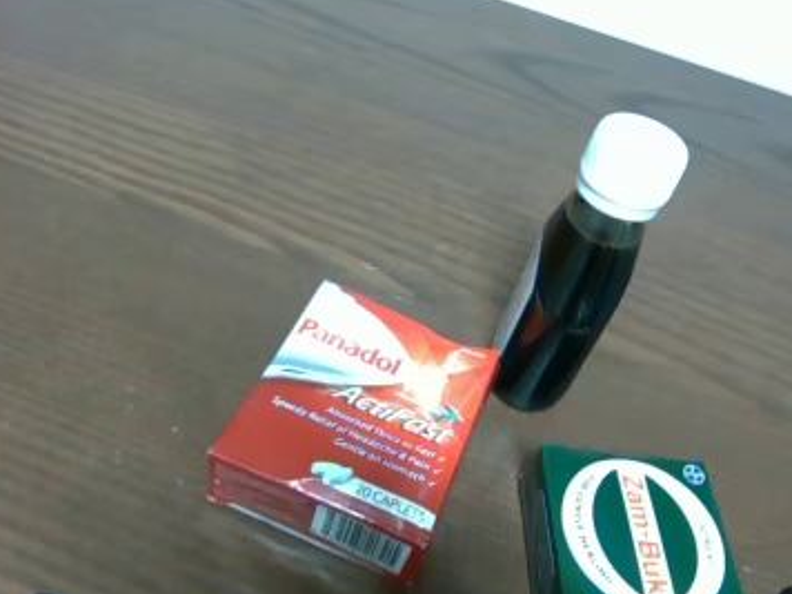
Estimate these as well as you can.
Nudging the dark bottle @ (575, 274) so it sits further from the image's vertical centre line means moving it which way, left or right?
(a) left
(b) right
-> b
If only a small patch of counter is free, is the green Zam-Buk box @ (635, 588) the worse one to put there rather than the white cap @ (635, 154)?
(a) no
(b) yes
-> b
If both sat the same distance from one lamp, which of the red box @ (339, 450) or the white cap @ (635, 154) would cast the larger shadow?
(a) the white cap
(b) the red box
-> b
